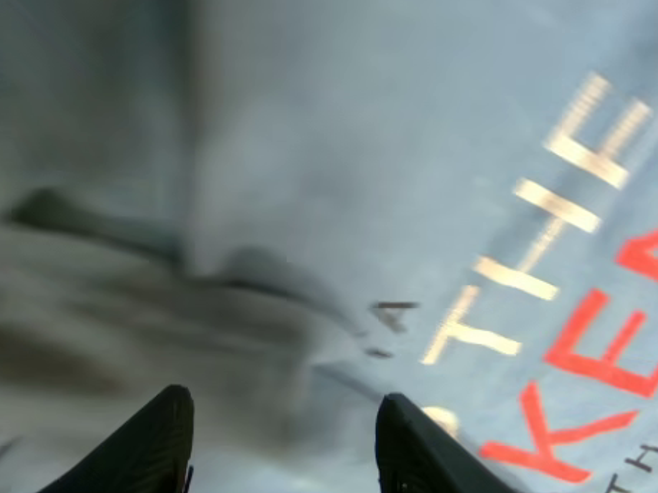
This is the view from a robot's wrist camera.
Comparing the spot at pixel 343,250 and the spot at pixel 536,336, the more distant object is the spot at pixel 536,336.
The camera depth at the spot at pixel 27,383 is 13.2 centimetres.
The z-distance from the camera to the spot at pixel 271,79 is 11.4 centimetres.
Looking through the camera, the spot at pixel 310,62 is about 11.5 centimetres away.
The estimated depth of the spot at pixel 35,313 from the camera is 12.4 centimetres.
The spot at pixel 402,219 appears at a camera distance of 13.7 centimetres.
